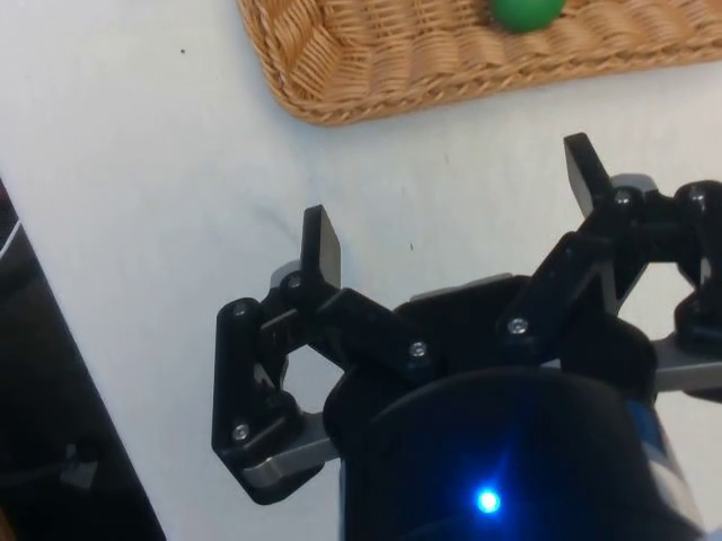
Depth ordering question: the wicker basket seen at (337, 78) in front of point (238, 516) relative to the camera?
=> Yes
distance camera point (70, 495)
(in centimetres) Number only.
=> 170.9
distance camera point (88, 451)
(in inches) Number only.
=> 64.8
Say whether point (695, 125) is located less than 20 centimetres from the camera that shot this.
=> No
